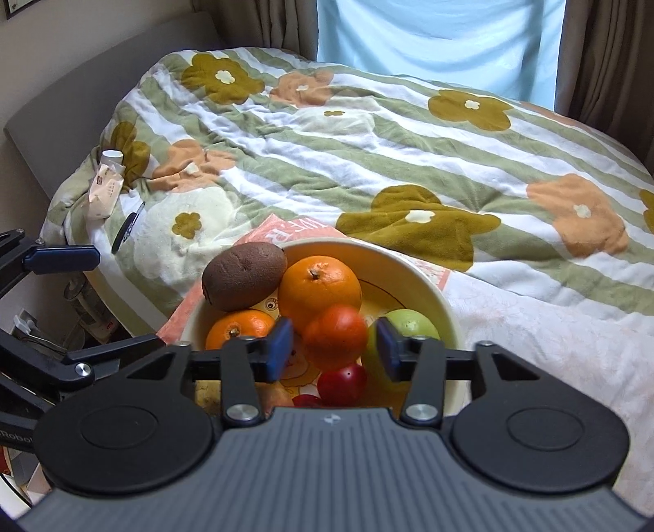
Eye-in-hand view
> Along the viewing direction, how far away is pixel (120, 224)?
around 25.5 in
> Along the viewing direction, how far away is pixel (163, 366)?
around 3.1 in
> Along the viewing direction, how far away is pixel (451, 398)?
around 5.6 in
